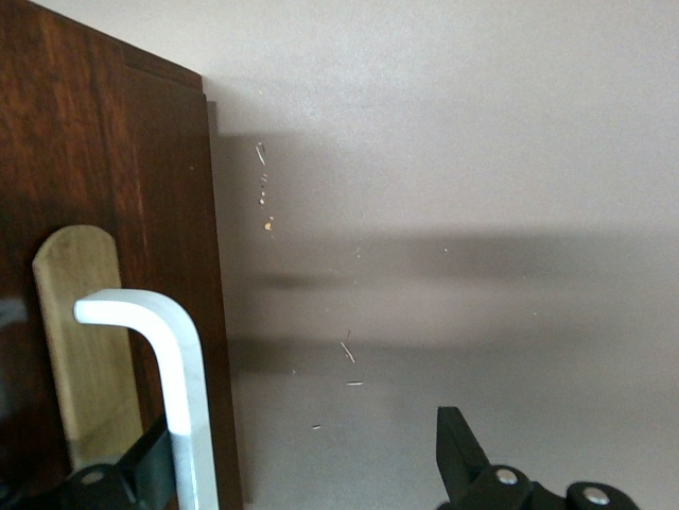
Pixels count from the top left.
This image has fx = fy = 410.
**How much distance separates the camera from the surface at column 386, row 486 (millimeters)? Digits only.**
309

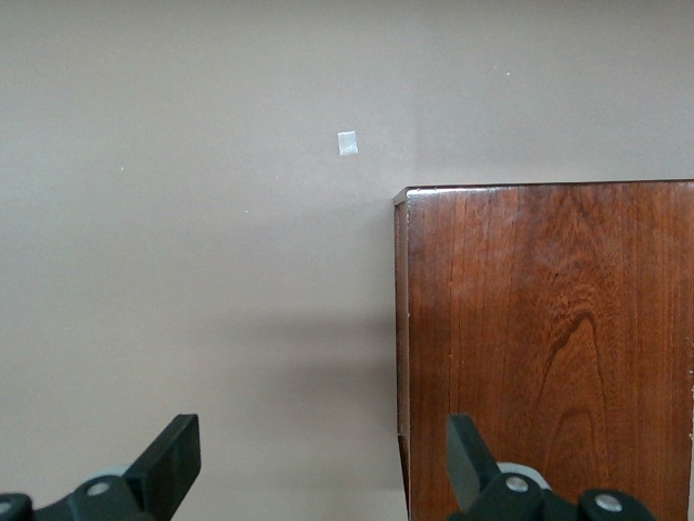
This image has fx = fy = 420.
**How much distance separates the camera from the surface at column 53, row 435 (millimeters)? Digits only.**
621

